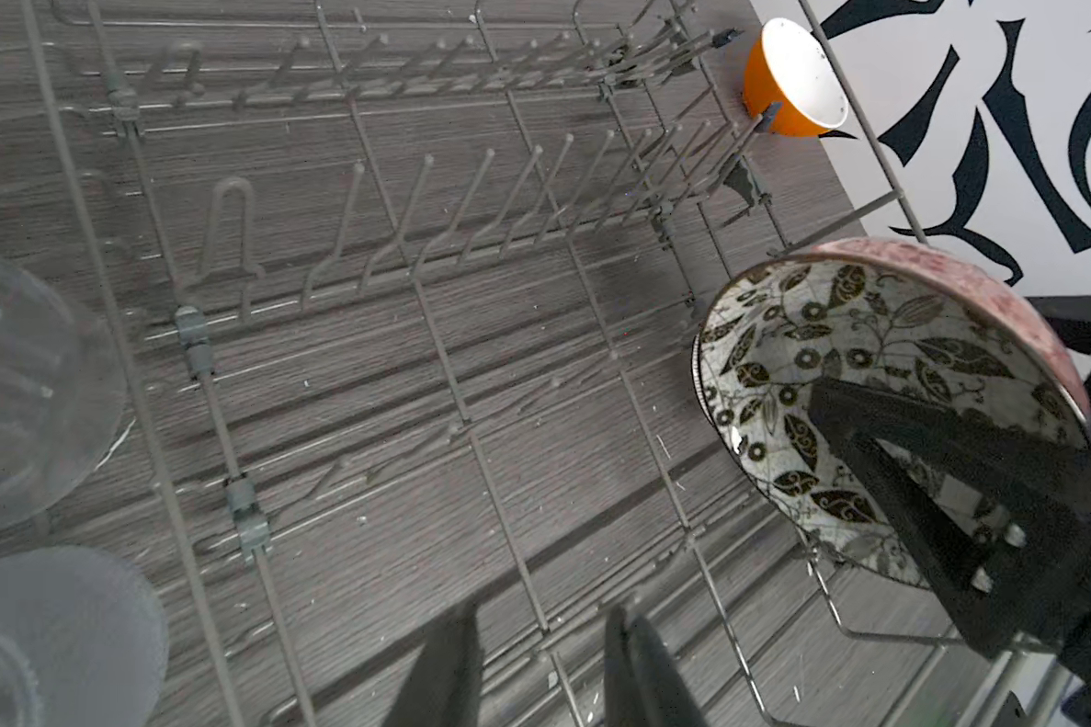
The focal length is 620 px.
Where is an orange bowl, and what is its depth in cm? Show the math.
Location: (788, 73)
Opposite edges: (762, 31), (813, 136)
Span in pixels = √((813 − 762)² + (136 − 31)²) = 117 px
Real span ≈ 10.7 cm
Distance = focal length × real span / span in pixels = 620 × 10.7 / 117 = 56.7 cm
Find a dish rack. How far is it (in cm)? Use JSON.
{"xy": [194, 161], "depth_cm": 32.7}
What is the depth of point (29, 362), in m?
0.18
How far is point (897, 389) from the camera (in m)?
0.23
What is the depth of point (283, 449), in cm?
30.1
